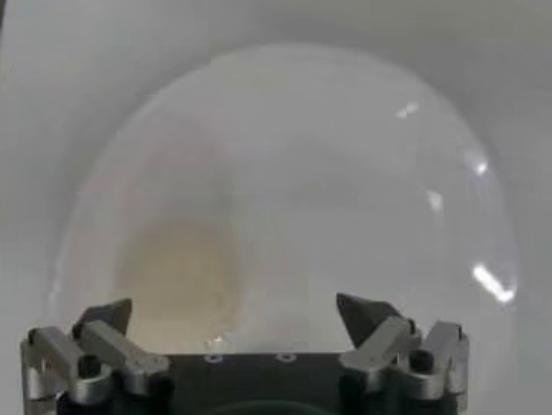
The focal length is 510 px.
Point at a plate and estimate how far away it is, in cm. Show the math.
Pixel: (364, 175)
Edges: (86, 179), (511, 234)
Size in pixels = √((511 - 86)² + (234 - 179)²) = 429 px
Real size ≈ 29.1 cm
Distance = focal length × real size / size in pixels = 510 × 29.1 / 429 = 34.6 cm
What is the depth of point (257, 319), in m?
0.345
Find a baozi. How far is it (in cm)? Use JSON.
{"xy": [182, 276], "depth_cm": 33.3}
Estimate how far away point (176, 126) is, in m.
0.314
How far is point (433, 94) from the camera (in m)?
0.332
